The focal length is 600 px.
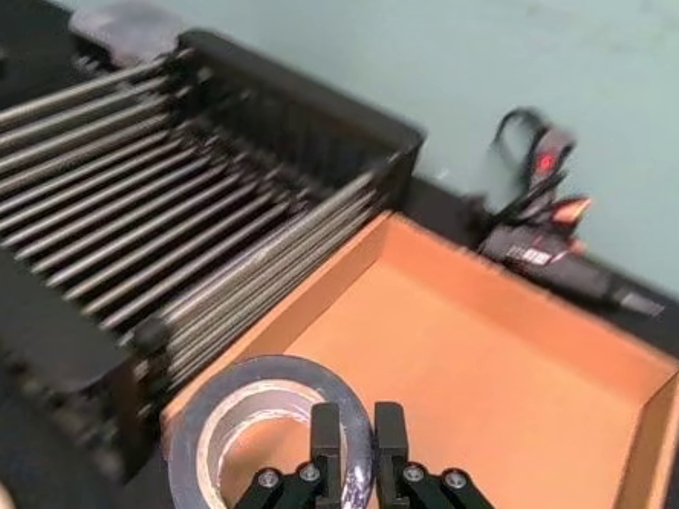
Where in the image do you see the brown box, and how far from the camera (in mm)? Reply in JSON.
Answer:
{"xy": [485, 367], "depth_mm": 365}

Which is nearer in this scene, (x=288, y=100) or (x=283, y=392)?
(x=283, y=392)

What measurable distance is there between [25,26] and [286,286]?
0.503 metres

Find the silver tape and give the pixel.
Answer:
(243, 439)

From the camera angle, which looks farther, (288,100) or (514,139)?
(514,139)

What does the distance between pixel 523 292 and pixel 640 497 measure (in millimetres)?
127

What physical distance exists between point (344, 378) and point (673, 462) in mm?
188

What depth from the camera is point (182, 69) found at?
0.464m

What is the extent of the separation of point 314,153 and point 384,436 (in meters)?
0.300

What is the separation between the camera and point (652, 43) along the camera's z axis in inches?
14.39

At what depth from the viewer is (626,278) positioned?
0.448m

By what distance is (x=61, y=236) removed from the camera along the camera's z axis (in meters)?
0.381

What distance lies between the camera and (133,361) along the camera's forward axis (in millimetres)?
235

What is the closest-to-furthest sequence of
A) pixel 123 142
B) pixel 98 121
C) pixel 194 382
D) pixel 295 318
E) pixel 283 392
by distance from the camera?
1. pixel 283 392
2. pixel 194 382
3. pixel 295 318
4. pixel 98 121
5. pixel 123 142

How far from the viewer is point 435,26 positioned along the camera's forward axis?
444 mm

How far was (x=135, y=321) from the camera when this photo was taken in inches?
13.79

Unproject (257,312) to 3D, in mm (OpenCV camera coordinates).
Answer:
(-45, 32, 330)

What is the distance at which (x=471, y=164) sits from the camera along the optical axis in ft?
1.582

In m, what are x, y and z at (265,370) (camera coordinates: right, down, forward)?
(-0.023, 0.036, 0.191)
